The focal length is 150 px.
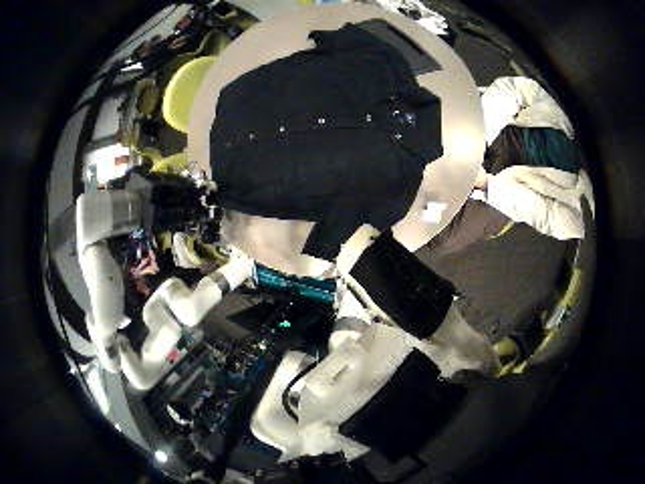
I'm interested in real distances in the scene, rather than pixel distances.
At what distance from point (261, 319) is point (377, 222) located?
1.594 ft

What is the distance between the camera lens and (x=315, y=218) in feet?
1.124

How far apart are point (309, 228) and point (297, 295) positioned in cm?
30.3

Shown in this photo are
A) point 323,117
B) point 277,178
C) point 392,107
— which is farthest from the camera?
point 277,178

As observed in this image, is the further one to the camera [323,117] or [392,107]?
[323,117]

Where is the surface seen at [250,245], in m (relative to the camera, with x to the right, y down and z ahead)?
(-0.210, 0.022, 0.454)

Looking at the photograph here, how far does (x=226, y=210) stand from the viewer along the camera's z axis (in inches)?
17.50

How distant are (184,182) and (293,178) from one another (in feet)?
0.761

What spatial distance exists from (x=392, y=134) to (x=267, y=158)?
0.278m

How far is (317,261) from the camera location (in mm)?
390

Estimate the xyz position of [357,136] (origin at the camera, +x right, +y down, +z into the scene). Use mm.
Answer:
(77, -196, 252)

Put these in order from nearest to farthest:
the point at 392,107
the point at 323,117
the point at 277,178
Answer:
the point at 392,107 → the point at 323,117 → the point at 277,178

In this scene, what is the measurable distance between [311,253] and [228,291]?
34.3 centimetres

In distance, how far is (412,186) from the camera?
0.248 m

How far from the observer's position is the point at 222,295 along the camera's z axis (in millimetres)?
441

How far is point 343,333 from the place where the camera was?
0.975ft

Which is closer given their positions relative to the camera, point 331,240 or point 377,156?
point 377,156

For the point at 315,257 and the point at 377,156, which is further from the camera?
the point at 315,257

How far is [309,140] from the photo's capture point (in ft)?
0.930

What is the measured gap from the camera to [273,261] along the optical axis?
44.2 cm

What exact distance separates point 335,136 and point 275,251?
0.329 metres

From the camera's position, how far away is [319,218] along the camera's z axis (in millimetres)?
340

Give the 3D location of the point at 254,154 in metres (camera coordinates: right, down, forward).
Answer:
(-0.157, -0.211, 0.335)
